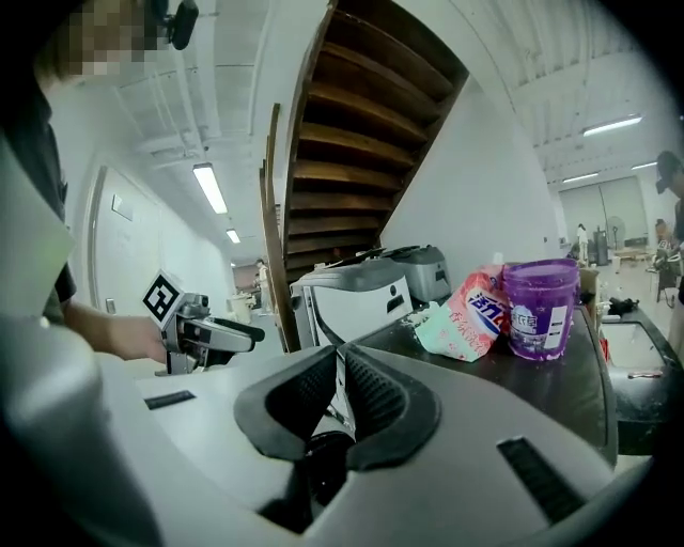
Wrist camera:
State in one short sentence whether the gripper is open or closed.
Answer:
The gripper looks closed or nearly closed, with its fingertips meeting at the far end.
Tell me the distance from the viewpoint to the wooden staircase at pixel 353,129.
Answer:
~1007 mm.
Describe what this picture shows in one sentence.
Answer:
A wide-angle view past a gripper's black fingertips shows a dark surface with a purple tub and a crumpled pink bag, a wooden staircase behind it, and a person on the left holding a device with a square black-and-white marker.
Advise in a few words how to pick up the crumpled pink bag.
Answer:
Pinch it gently, keeping it upright.
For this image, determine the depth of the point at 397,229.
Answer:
~1801 mm.
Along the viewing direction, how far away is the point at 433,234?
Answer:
~1434 mm.
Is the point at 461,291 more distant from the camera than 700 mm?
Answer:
No.
